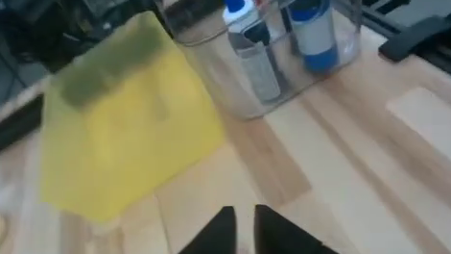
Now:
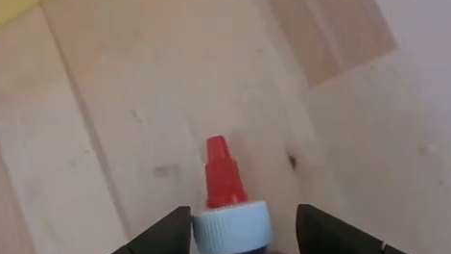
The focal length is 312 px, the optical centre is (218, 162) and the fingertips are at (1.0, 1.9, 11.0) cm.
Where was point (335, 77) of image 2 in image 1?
[283, 205]
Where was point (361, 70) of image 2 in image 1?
[296, 200]
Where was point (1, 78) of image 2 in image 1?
[132, 224]
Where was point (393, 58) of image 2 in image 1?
[311, 193]
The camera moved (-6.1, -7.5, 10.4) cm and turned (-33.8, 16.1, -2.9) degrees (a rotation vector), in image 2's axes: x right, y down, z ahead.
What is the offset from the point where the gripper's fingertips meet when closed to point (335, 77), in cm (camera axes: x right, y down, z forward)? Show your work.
In image 1: (283, 205)
Lens distortion: small
Corrected for the turn = (283, 205) rotated by (33.8, -16.1, 2.9) degrees = (196, 11)
Shift in x = 196 - 335 = -139 px
Pixels from centre = 196 - 218 = -22 px
Depth = (focal length * move right - pixels from centre * move ahead) / shift = (312 * (-6.1) - (-22) * 10.4) / (-139) = (-1903.2 - (-228.8)) / (-139) = -1674.4 / (-139) = 12.0 cm
Right of the camera = (x - centre x) * depth / focal length = (335 - 218) * 12.0 / 312 = 4.5 cm
Down from the camera = (y - centre y) * depth / focal length = (77 - 162) * 12.0 / 312 = -3.3 cm
Offset = (right, down, depth) - fingertips = (4.5, -3.3, 12.0) - (1.0, 1.9, 11.0) = (3.5, -5.2, 1.0) cm
Between the fingers? no
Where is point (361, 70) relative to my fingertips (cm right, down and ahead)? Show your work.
In image 1: (296, 200)
Lens distortion: small
Corrected for the turn = (296, 200) rotated by (33.8, -16.1, 2.9) degrees = (211, 7)
Shift in x = 211 - 361 = -150 px
Pixels from centre = 211 - 218 = -7 px
Depth = (focal length * move right - pixels from centre * move ahead) / shift = (312 * (-6.1) - (-7) * 10.4) / (-150) = (-1903.2 - (-72.8)) / (-150) = -1830.4 / (-150) = 12.2 cm
Right of the camera = (x - centre x) * depth / focal length = (361 - 218) * 12.2 / 312 = 5.6 cm
Down from the camera = (y - centre y) * depth / focal length = (70 - 162) * 12.2 / 312 = -3.6 cm
Offset = (right, down, depth) - fingertips = (5.6, -3.6, 12.2) - (1.0, 1.9, 11.0) = (4.6, -5.5, 1.2) cm
Between the fingers? no
